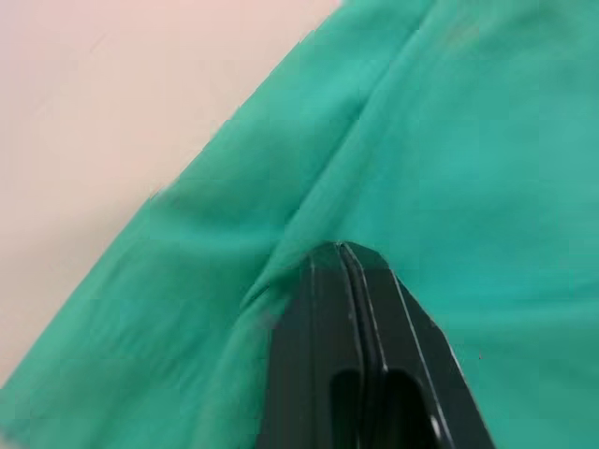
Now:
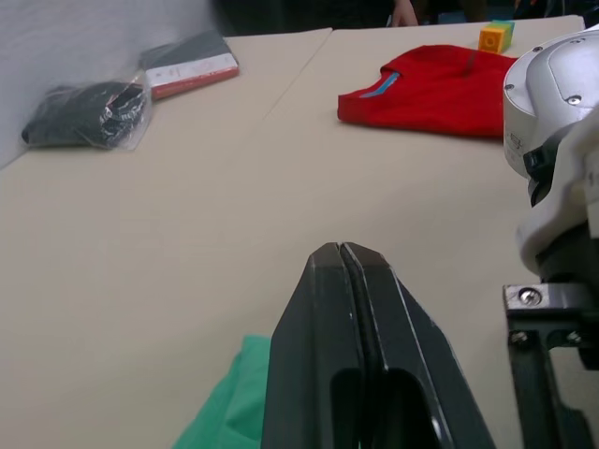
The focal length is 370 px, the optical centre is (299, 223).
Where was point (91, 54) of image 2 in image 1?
out of view
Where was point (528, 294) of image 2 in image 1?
moved
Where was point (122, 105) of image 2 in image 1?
out of view
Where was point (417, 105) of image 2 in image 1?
out of view
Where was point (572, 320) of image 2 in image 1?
moved
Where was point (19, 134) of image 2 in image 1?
out of view
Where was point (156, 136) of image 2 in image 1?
out of view
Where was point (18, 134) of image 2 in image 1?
out of view
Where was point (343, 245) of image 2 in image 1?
on the gripper
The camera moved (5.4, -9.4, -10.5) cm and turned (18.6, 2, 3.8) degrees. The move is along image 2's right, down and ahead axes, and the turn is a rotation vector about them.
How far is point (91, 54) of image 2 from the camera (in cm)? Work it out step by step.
Match in image 1: out of view, so can't triangulate
Depth ≈ 61.3 cm
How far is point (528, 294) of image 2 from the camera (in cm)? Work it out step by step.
Match in image 1: it moved, so can't triangulate
Depth ≈ 11.8 cm
